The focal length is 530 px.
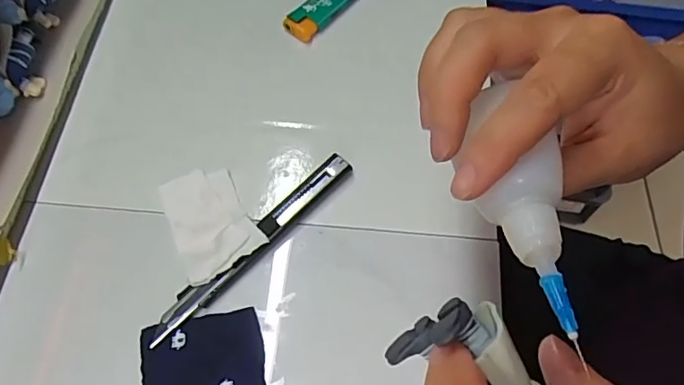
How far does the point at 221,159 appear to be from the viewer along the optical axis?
327mm

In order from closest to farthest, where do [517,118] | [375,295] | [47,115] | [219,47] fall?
[517,118]
[375,295]
[47,115]
[219,47]

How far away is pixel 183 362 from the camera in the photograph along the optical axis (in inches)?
10.71

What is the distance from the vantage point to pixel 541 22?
183 millimetres

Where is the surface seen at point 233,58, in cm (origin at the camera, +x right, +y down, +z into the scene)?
(-7.6, -9.4, 37.2)

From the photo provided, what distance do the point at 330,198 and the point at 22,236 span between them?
0.583 feet

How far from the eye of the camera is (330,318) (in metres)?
0.285

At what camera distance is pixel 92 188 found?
0.320m

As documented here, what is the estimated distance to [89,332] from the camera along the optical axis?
280 mm

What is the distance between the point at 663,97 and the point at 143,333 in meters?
0.257

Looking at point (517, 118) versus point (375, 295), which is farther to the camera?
point (375, 295)

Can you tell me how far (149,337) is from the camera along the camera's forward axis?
0.276 m

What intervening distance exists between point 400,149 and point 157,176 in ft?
0.490

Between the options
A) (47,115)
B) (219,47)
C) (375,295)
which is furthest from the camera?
(219,47)

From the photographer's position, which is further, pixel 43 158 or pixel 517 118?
pixel 43 158

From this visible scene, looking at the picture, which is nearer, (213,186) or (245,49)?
(213,186)

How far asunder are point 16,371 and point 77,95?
173mm

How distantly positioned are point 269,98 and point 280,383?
18.0cm

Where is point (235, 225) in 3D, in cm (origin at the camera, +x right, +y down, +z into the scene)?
(-6.0, 1.8, 29.6)

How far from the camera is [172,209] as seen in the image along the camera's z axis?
0.310m

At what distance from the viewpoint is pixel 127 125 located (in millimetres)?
344

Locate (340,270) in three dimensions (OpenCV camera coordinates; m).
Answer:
(-0.001, 0.044, 0.300)

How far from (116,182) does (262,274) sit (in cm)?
11.1
